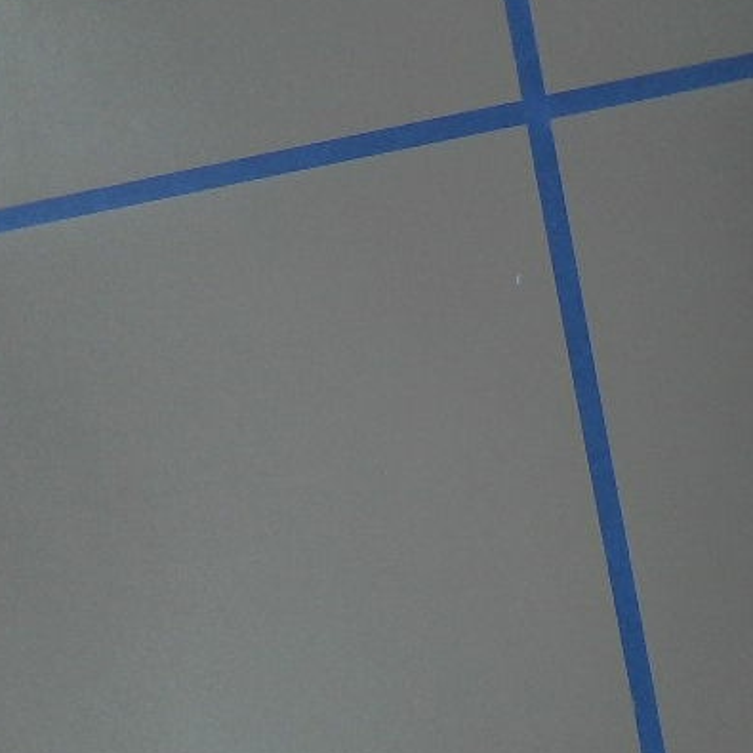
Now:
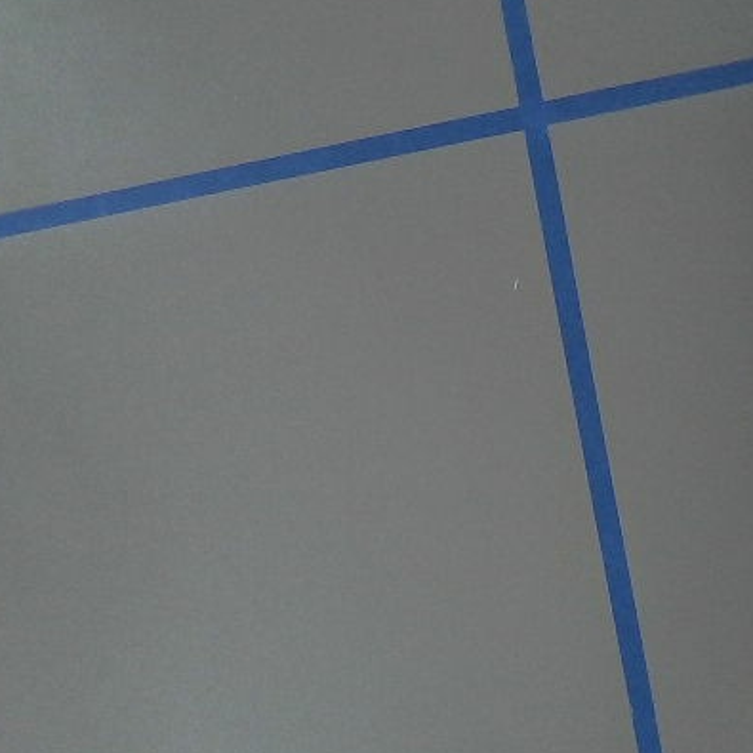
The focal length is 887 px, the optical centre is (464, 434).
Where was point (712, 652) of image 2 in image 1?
[714, 649]
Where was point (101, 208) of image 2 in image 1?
[102, 203]
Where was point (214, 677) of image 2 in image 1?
[215, 673]
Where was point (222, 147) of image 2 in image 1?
[223, 142]
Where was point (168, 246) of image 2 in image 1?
[169, 241]
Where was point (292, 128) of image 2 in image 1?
[294, 122]
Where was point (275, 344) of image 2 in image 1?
[276, 339]
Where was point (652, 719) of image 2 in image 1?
[655, 716]
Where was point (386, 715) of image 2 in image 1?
[387, 712]
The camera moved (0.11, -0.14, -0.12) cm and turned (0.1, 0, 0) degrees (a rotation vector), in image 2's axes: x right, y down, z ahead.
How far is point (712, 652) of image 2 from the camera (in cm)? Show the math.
In image 1: (714, 649)
Lens distortion: small
With the camera's turn undone = (714, 649) rotated by (-0.1, 0, 0) degrees = (714, 651)
Disparity in x = 714 - 712 = 2 px, too small to triangulate
Depth by eye ≈ 37.8 cm
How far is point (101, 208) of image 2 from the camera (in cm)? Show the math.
In image 1: (102, 203)
Lens distortion: small
With the camera's turn undone = (102, 203) rotated by (-0.1, 0, 0) degrees = (102, 205)
Disparity in y = 205 - 208 = -3 px, too small to triangulate
Depth by eye ≈ 38.1 cm
